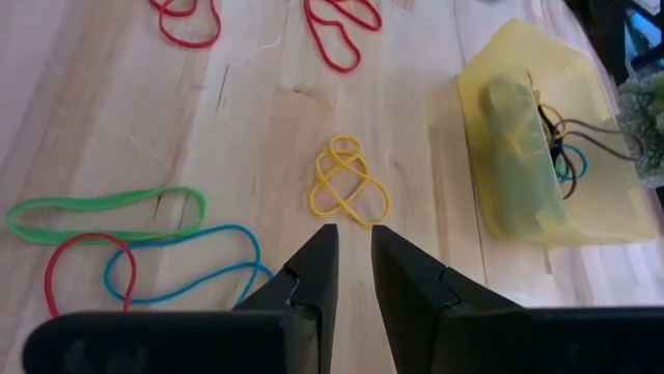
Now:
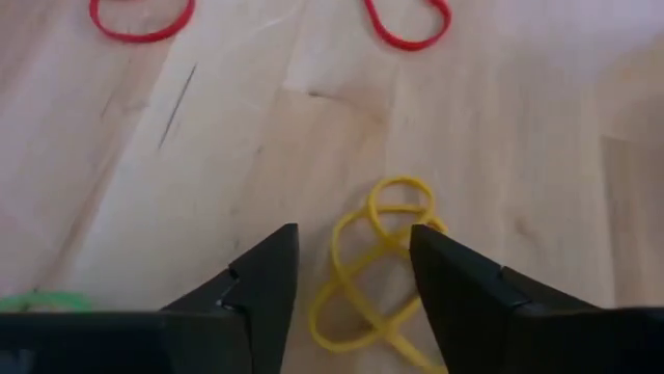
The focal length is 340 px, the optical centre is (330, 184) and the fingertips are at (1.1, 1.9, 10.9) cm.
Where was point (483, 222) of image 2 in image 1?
[380, 160]
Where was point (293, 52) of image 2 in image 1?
[282, 65]
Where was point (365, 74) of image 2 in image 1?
[321, 82]
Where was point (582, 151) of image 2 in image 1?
[420, 131]
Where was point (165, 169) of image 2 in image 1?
[222, 125]
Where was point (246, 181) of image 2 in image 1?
[267, 135]
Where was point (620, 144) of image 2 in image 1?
[436, 130]
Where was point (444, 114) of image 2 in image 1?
[360, 108]
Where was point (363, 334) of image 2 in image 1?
[334, 207]
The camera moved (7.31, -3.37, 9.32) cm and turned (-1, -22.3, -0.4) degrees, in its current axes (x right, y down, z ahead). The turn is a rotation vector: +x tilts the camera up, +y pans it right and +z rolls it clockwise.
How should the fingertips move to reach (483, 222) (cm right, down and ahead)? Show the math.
In image 1: (380, 160)
Lens distortion: small
With the camera's turn undone = (380, 160) rotated by (1, 22.3, 0.4) degrees = (532, 151)
Shift in y = 151 - 222 = -71 px
Pixels from centre = 151 - 184 = -33 px
Depth = (focal length * move down - pixels from centre * move ahead) / shift = (340 * (-3.37) - (-33) * 9.32) / (-71) = (-1145.8 - (-307.56)) / (-71) = -838.24 / (-71) = 11.8 cm
Right of the camera = (x - centre x) * depth / focal length = (483 - 330) * 11.8 / 340 = 5.3 cm
Down from the camera = (y - centre y) * depth / focal length = (222 - 184) * 11.8 / 340 = 1.3 cm
Offset = (right, down, depth) - fingertips = (5.3, 1.3, 11.8) - (1.1, 1.9, 10.9) = (4.2, -0.6, 0.9) cm
Between the fingers? maybe
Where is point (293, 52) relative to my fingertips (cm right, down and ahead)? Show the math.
In image 1: (282, 65)
Lens distortion: small
With the camera's turn undone = (282, 65) rotated by (1, 22.3, 0.4) degrees = (417, 56)
Shift in x = 417 - 293 = 124 px
Pixels from centre = 417 - 330 = 87 px
Depth = (focal length * move right - pixels from centre * move ahead) / shift = (340 * 7.31 - 87 * 9.32) / 124 = (2485.4 - 810.84) / 124 = 1674.56 / 124 = 13.5 cm
Right of the camera = (x - centre x) * depth / focal length = (293 - 330) * 13.5 / 340 = -1.5 cm
Down from the camera = (y - centre y) * depth / focal length = (52 - 184) * 13.5 / 340 = -5.2 cm
Offset = (right, down, depth) - fingertips = (-1.5, -5.2, 13.5) - (1.1, 1.9, 10.9) = (-2.6, -7.1, 2.6) cm
Between the fingers? no
